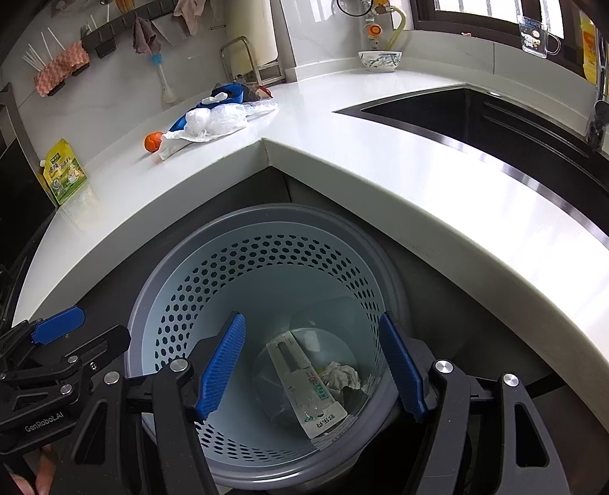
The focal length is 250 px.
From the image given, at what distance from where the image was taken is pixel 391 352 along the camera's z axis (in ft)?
0.30

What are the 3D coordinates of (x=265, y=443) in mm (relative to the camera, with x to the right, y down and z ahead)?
(-44, 210, 201)

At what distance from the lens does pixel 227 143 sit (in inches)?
10.28

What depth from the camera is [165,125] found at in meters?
0.56

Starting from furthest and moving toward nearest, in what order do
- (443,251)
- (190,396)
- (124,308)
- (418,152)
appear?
(124,308)
(418,152)
(443,251)
(190,396)

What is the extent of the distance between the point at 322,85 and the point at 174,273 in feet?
1.45

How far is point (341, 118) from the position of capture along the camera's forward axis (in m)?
0.25

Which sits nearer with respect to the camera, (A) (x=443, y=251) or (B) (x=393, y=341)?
(B) (x=393, y=341)

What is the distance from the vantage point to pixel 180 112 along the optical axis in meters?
0.60

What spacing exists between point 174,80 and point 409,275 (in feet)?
2.62

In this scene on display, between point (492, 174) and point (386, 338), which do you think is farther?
point (492, 174)

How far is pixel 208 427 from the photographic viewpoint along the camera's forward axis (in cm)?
18.8

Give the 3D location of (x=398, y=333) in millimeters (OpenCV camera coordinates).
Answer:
(38, 35, 90)

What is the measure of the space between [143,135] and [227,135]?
1.711ft

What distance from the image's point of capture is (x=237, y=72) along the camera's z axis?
0.58 meters

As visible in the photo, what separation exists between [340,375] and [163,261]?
0.27 metres

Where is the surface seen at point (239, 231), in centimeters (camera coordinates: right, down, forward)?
(-7.5, -1.9, 27.5)

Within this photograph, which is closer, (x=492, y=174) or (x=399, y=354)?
(x=399, y=354)

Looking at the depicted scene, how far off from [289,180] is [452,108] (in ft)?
1.21

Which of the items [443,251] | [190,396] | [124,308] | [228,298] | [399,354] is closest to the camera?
[190,396]

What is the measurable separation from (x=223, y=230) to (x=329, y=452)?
239 mm

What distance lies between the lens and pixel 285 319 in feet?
1.33

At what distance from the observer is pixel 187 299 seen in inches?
10.83
